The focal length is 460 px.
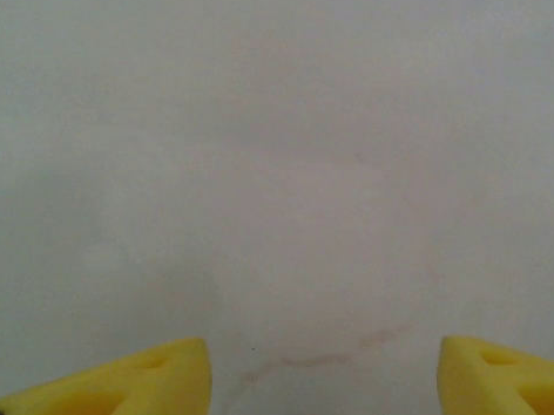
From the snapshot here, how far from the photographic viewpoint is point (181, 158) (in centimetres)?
14.5

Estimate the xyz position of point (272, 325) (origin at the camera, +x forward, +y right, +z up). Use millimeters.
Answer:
(158, -1, -40)

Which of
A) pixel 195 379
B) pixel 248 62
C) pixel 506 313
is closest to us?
pixel 195 379

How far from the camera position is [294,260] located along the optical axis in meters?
0.162

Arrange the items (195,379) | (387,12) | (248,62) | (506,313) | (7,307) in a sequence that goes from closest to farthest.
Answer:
(195,379) < (7,307) < (248,62) < (387,12) < (506,313)

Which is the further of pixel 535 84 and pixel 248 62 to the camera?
pixel 535 84

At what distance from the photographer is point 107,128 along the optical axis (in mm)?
136

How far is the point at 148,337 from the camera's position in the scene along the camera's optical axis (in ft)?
0.464

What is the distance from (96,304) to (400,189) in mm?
116

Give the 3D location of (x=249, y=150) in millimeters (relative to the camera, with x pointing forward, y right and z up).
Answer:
(155, -9, 19)

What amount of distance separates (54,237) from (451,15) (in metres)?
0.178

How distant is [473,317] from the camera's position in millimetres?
200

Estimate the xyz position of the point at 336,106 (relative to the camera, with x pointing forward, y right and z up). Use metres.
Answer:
(0.169, 0.022, 0.038)

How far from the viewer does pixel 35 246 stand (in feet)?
0.423

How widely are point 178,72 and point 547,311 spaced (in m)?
0.207

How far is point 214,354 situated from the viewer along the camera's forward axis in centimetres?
15.0

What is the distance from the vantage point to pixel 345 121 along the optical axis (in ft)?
0.561

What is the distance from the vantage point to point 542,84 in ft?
0.732

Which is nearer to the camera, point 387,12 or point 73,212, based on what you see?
point 73,212

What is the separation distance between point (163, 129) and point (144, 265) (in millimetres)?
41

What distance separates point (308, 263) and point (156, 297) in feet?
0.171

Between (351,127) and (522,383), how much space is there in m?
0.119

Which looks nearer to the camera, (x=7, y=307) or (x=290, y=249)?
(x=7, y=307)
